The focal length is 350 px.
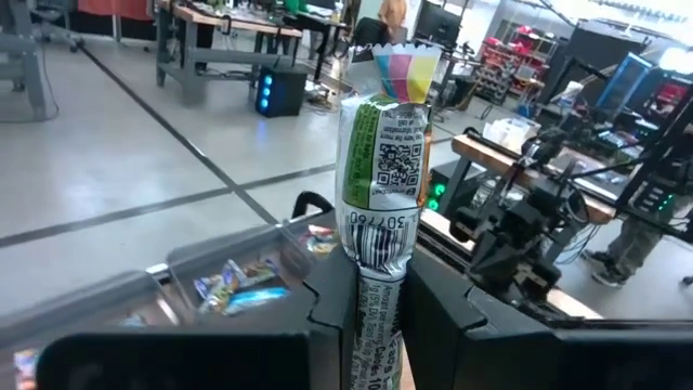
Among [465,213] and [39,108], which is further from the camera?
[39,108]

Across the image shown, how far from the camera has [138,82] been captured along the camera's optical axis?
3.563 meters

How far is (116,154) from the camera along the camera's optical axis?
7.831ft

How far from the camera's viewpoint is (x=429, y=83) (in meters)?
0.083

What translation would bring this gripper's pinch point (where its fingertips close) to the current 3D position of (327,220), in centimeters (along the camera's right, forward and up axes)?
(-5.7, 66.0, -3.0)

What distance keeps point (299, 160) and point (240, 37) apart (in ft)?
5.401

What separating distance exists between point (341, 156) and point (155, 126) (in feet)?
10.766

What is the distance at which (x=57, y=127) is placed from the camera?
2.447m

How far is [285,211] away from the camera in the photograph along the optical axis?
2.415 meters

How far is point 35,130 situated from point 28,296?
60.61 inches

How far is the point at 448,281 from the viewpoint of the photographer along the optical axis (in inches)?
2.96

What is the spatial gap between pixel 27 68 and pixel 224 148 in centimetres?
147.7

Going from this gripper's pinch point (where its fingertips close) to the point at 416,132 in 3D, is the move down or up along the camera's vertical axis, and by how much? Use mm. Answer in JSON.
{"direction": "up", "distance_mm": 34}

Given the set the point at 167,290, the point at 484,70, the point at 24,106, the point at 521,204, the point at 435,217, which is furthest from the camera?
the point at 484,70

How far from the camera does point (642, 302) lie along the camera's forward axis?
2.725 metres

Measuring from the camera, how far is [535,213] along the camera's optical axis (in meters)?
0.582

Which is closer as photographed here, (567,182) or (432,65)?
(432,65)

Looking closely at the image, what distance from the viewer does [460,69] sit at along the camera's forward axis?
520.5 cm

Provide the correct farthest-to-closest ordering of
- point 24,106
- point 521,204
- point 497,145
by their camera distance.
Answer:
point 24,106
point 497,145
point 521,204

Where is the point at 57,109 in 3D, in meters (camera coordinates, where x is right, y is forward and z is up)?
(-2.221, 2.646, 0.672)

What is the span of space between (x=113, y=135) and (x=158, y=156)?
403 mm

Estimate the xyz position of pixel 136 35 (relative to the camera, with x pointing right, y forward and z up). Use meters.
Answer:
(-2.610, 4.273, 2.005)

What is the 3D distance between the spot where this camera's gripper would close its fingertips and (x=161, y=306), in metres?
0.514

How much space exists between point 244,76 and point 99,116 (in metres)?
1.798

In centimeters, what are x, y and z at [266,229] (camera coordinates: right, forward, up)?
(-14.9, 63.8, -5.6)

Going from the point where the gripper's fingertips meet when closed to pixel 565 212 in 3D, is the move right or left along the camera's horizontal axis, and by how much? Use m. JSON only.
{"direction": "right", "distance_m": 0.363}
